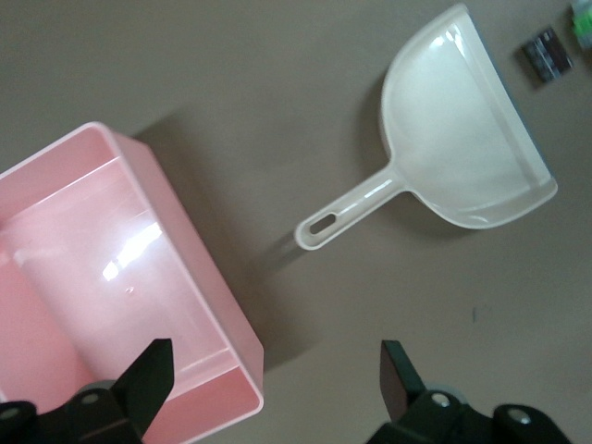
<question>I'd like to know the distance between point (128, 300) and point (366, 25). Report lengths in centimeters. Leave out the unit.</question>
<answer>43.2</answer>
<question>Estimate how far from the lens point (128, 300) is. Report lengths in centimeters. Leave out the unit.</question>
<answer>44.6</answer>
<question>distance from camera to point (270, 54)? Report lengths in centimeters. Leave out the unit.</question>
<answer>40.3</answer>
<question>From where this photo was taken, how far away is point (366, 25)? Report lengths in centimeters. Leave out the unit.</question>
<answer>39.8</answer>
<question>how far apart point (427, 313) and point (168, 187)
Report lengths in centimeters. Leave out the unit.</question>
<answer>35.2</answer>
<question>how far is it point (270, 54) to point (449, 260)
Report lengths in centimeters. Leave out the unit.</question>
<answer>32.2</answer>
